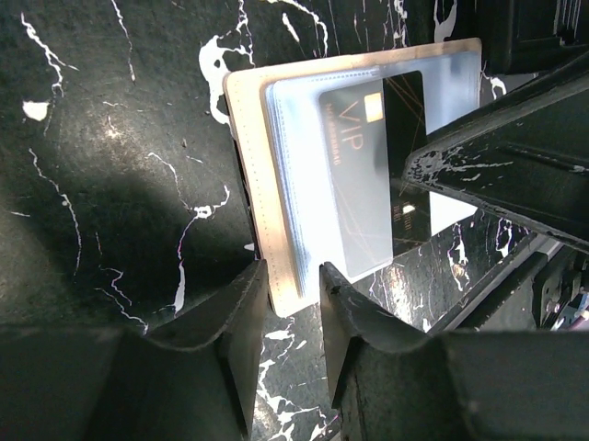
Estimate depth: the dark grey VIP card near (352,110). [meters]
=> about 0.151 m
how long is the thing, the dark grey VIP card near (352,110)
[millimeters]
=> about 86 mm
